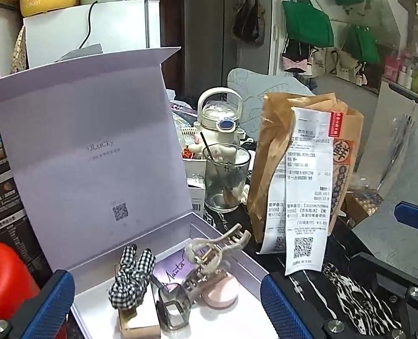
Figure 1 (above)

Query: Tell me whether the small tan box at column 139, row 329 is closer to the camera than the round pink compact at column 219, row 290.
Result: Yep.
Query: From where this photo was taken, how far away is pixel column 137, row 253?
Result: Roughly 33.2 cm.
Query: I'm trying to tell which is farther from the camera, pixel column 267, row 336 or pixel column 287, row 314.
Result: Pixel column 267, row 336.
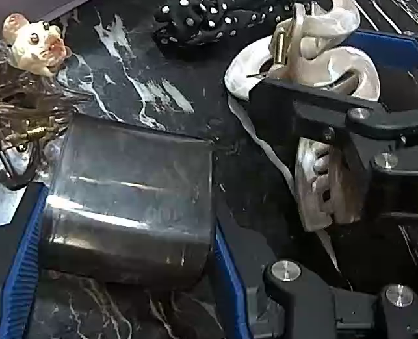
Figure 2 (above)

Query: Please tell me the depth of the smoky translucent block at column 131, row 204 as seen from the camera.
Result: Roughly 9.9 cm.
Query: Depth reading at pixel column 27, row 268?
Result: Roughly 8.5 cm.
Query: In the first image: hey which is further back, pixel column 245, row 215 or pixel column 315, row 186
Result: Pixel column 245, row 215.
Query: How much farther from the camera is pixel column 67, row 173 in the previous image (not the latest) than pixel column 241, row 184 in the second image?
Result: 9.8 cm.
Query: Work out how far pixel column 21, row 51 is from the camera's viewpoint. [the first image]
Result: Roughly 43.0 cm.
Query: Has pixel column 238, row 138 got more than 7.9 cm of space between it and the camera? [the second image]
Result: Yep.
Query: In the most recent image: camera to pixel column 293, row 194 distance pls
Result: Roughly 16.6 cm.
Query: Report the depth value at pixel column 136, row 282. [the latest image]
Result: Roughly 10.5 cm.
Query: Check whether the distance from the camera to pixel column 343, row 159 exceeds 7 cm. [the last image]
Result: Yep.
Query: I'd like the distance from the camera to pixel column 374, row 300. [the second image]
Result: Roughly 8.3 cm.
